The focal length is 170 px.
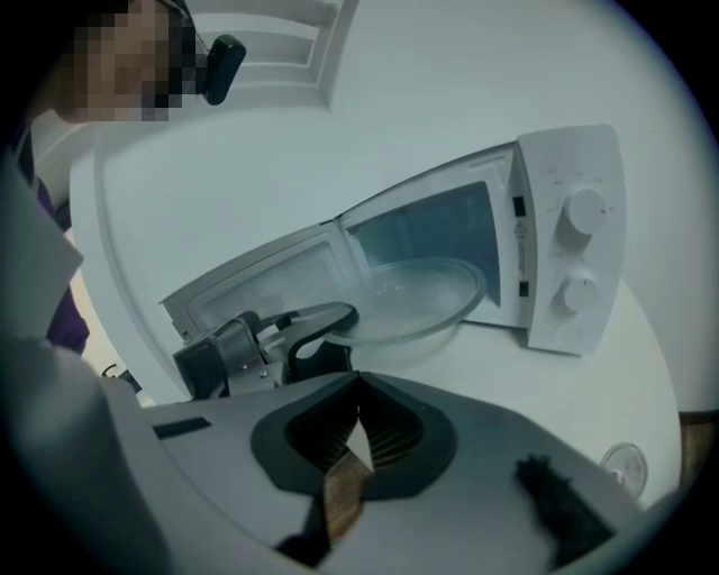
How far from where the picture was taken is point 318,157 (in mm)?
553

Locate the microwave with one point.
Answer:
(567,246)

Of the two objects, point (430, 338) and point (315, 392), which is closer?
point (315, 392)

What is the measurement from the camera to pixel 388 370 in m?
0.266

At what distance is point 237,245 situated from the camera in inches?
16.64

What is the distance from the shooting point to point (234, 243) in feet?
1.367

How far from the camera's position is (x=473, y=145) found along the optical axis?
0.337m

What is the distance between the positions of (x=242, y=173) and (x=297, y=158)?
0.675 feet

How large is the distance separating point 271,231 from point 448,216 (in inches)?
20.75

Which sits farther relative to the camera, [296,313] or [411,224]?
[411,224]

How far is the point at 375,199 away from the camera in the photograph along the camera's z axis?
260mm

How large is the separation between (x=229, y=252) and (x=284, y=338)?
0.441 meters

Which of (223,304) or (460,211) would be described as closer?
(223,304)

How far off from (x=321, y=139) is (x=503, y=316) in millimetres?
829

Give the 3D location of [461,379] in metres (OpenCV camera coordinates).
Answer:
(0.135, 0.123, 0.197)

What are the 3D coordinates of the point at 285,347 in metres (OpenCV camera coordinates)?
(-0.063, 0.048, 0.129)

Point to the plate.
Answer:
(415,297)

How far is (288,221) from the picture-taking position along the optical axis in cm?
51.2

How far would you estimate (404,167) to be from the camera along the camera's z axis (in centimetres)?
52.1
